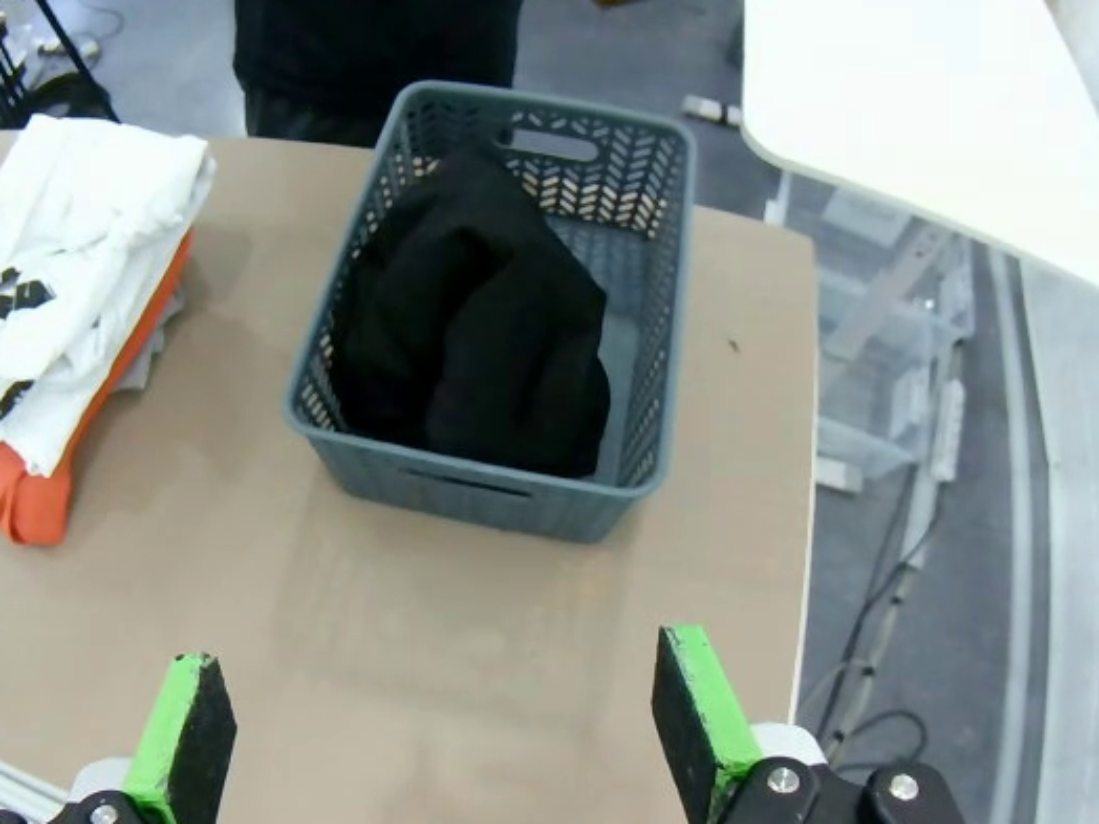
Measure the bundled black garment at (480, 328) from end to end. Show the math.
Real size ≈ 17.1 cm
Edges: (454, 453), (512, 176)
Size in pixels = √((512 - 454)² + (453 - 176)²) = 283 px
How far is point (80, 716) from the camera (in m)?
0.477
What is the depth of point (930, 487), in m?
1.467
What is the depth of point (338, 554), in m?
0.525
